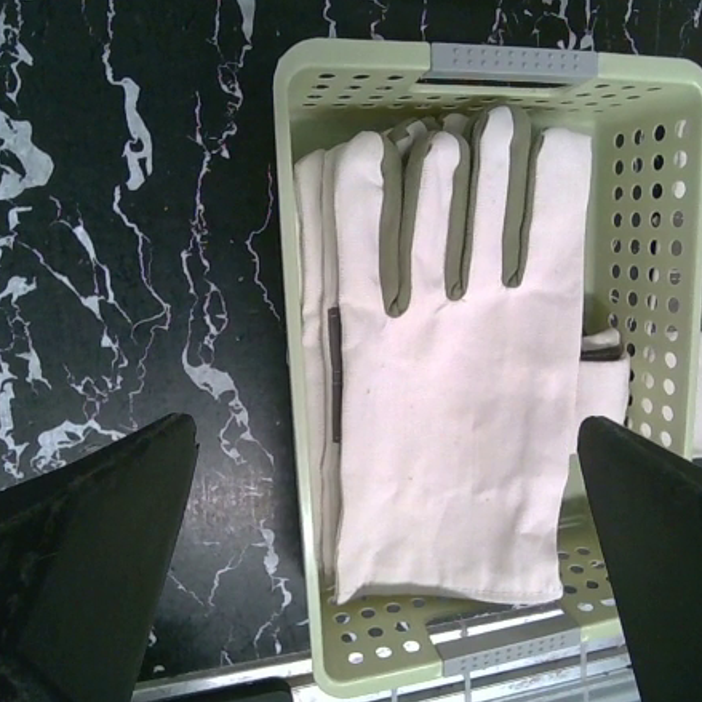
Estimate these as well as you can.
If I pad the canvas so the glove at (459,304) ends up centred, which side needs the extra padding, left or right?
right
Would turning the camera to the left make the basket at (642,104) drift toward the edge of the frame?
yes
